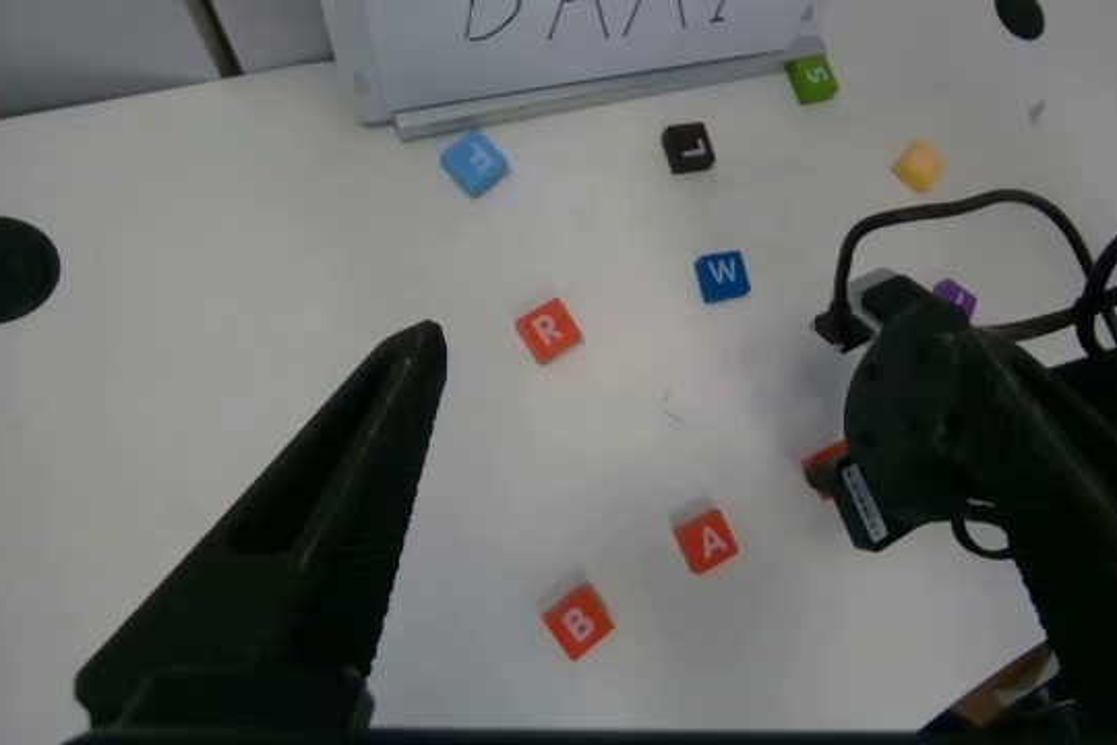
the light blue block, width ~0.034 metres
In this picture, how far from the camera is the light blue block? ~0.413 metres
